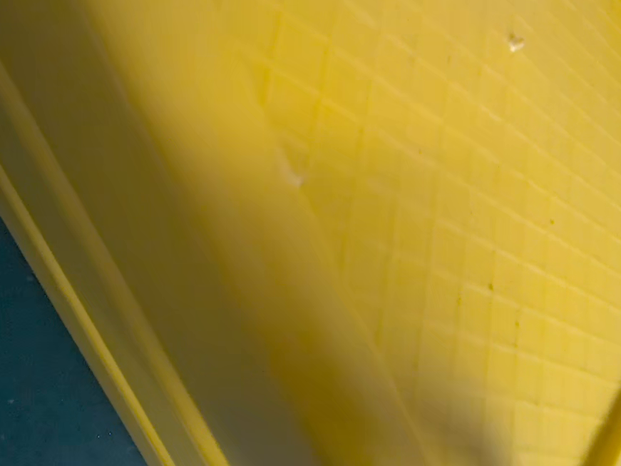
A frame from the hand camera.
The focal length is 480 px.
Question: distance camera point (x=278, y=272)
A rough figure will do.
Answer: 69 mm

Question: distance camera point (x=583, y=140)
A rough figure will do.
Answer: 127 mm

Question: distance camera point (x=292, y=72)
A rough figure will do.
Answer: 78 mm

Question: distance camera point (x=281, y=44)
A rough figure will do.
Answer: 78 mm

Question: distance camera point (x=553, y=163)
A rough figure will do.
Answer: 117 mm

